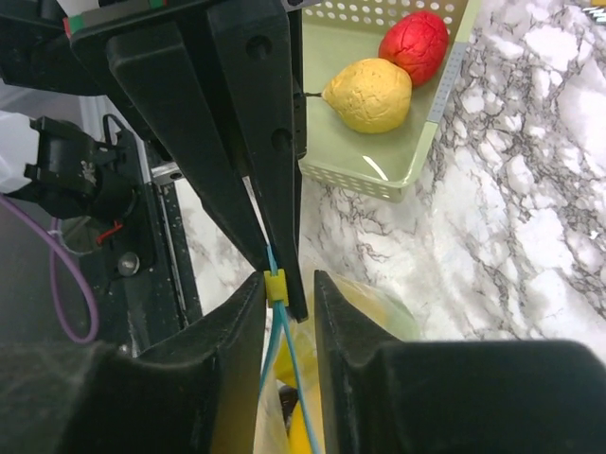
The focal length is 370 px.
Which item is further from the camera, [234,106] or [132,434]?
[234,106]

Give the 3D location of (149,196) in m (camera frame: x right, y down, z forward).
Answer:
(-0.201, -0.042, 0.477)

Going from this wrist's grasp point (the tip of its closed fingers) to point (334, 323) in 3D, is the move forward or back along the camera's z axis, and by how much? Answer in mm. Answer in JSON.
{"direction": "back", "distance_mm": 58}

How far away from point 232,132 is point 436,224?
294 mm

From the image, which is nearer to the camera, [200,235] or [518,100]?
[518,100]

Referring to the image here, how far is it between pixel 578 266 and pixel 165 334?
0.431 meters

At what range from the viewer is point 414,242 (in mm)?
378

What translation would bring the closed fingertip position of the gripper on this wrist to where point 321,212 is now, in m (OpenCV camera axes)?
(0.024, -0.038, 0.262)

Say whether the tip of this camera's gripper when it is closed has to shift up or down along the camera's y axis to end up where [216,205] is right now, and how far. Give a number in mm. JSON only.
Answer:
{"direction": "up", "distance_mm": 28}

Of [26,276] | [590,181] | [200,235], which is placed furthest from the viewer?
[26,276]

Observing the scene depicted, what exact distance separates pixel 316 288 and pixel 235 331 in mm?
44

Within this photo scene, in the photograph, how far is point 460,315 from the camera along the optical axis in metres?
0.352

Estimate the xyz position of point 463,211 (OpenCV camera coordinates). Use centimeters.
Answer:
(15.8, -1.8, 37.1)

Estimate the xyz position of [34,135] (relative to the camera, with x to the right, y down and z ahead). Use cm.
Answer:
(-25.2, -8.7, 34.2)

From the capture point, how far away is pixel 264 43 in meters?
0.109

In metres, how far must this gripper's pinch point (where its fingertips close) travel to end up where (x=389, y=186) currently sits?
0.190

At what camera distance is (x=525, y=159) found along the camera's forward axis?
1.200 ft

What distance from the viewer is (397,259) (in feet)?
1.242

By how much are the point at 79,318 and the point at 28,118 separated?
25.0 cm

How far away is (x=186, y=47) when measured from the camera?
10.2 cm

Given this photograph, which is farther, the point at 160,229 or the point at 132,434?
the point at 160,229

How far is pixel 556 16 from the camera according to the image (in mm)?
388

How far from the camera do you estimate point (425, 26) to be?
0.357m

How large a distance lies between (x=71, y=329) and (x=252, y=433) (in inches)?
17.88

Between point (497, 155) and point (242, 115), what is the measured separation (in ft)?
1.095

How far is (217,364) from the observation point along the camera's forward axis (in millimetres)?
62

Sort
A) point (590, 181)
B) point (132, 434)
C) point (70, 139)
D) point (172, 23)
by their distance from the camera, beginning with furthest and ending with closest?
point (70, 139) > point (590, 181) > point (172, 23) > point (132, 434)
